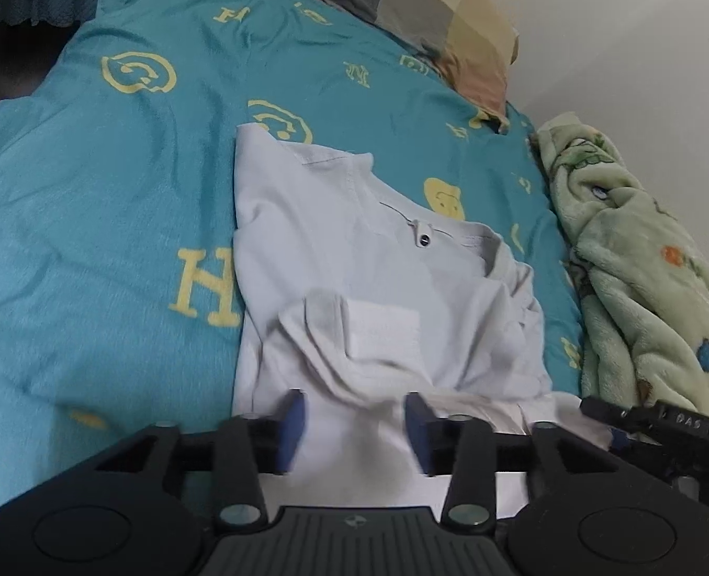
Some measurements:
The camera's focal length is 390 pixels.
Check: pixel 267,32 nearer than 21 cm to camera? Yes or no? No.
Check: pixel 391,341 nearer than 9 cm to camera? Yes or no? No.
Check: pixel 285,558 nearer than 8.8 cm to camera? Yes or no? Yes.
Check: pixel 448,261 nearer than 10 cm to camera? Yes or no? No.
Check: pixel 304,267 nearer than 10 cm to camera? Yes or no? No.
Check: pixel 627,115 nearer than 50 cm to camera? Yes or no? No.
